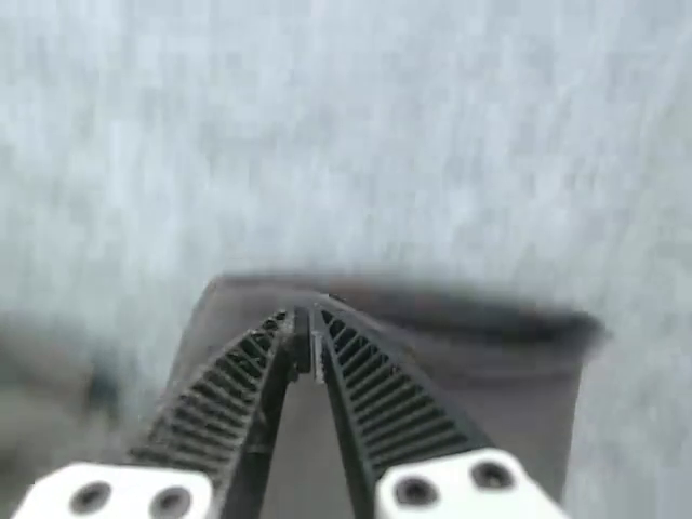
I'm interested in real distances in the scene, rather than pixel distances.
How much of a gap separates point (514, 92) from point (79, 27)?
0.428ft

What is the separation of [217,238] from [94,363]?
56mm

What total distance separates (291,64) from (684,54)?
0.386ft

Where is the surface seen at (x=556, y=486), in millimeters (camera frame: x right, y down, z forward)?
(67, 73, 153)

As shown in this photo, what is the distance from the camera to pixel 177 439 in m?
0.085

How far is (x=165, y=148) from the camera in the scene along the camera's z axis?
0.493ft

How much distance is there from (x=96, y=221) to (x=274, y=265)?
0.057 meters

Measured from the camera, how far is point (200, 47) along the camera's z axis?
146 millimetres

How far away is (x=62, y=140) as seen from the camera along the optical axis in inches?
5.97

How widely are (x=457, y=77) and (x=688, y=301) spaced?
99mm

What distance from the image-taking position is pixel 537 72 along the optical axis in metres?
0.146

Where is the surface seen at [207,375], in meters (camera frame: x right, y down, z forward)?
(-0.027, 0.025, 0.101)

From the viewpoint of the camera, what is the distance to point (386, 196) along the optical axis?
0.487 ft

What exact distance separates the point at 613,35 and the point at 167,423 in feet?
0.516

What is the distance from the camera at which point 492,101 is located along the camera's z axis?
0.480 ft

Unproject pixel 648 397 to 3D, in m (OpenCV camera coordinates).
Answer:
(0.096, 0.045, 0.153)

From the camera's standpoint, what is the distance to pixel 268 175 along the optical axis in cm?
14.9

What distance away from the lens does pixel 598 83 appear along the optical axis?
14.6cm
